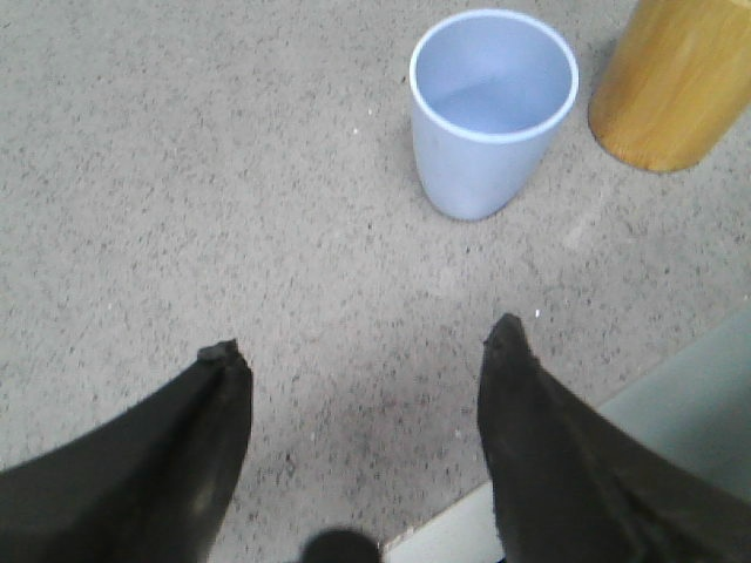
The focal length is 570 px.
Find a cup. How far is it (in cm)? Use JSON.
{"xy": [494, 75], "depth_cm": 31.6}
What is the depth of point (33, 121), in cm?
39.7
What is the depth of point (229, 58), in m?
0.42
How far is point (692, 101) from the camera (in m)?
0.31
